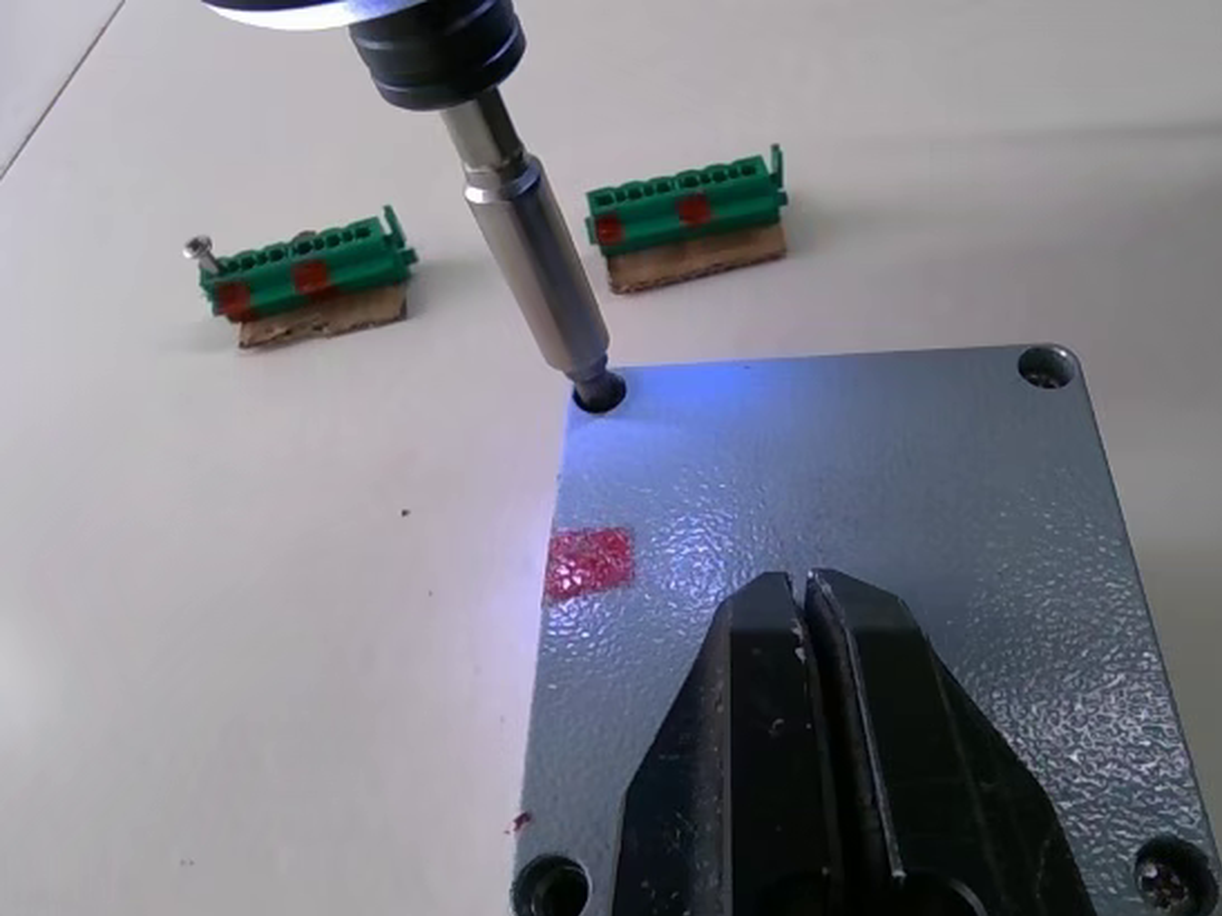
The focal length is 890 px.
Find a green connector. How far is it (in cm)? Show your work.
Pixel: (738, 195)
Edges: (589, 230), (782, 183)
Span in pixels = sqrt((782 - 589)^2 + (230 - 183)^2) = 199 px
Actual span ≈ 4.8 cm
Depth = focal length * actual span / span in pixels = 890 * 4.8 / 199 = 21.5 cm
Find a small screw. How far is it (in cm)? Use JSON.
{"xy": [202, 246], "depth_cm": 20.3}
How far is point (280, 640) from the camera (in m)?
0.173
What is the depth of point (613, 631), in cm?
10.6
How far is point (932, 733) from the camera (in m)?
0.071
